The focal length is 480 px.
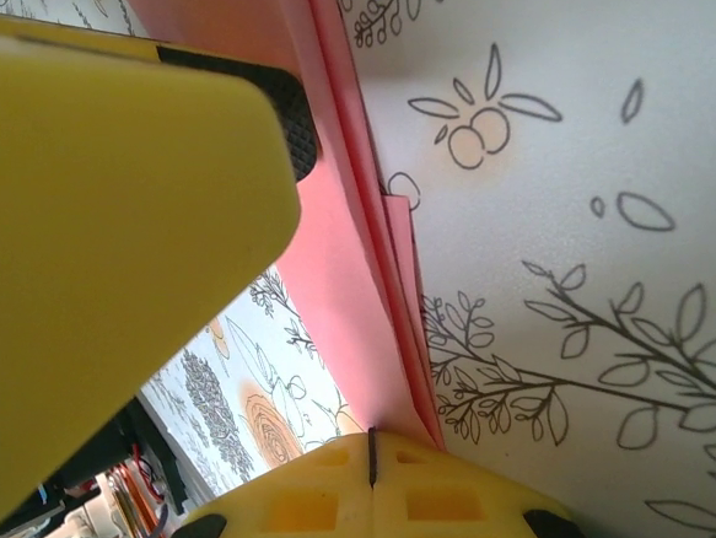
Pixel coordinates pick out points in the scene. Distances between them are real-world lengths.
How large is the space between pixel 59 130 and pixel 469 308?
1.95 inches

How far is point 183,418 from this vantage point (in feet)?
0.835

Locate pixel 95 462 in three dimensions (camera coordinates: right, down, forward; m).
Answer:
(-0.212, 0.156, 0.386)

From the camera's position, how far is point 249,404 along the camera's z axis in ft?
0.506

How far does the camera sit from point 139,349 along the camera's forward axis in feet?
0.120

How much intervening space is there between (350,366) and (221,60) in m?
0.056

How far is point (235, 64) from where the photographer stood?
0.070 m

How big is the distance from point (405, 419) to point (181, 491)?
341mm

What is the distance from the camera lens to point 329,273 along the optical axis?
8.3 centimetres

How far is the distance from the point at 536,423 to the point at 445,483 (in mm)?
18

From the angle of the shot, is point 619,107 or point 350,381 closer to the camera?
point 619,107

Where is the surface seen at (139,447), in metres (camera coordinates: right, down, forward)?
(-0.176, 0.144, 0.386)

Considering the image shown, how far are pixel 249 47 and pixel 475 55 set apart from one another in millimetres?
45

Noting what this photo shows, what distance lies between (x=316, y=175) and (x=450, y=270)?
0.090 feet

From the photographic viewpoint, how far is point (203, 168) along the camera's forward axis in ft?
0.125

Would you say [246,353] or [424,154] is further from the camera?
[246,353]

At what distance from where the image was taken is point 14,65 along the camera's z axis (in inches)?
1.14

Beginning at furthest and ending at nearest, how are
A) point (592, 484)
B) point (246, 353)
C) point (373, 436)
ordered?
1. point (246, 353)
2. point (373, 436)
3. point (592, 484)

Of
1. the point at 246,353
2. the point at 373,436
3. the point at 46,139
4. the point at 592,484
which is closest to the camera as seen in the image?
the point at 46,139

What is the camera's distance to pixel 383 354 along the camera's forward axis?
0.261ft

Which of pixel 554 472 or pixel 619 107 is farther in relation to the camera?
pixel 554 472

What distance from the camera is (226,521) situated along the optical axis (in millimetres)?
61

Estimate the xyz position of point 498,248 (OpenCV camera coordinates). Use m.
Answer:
(0.017, -0.002, 0.057)
